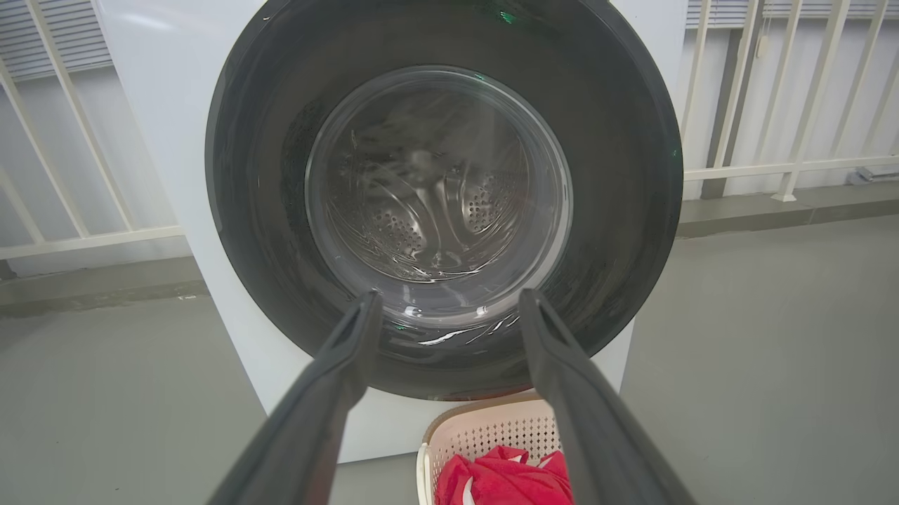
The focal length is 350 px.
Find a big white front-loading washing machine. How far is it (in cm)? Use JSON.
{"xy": [416, 148], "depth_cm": 40.9}
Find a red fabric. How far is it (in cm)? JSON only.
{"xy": [510, 482], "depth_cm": 44.5}
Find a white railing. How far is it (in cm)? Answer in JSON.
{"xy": [132, 233], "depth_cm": 118.8}
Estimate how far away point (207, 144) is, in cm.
33.4
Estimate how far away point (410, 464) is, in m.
0.586
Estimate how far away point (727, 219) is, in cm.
132.2
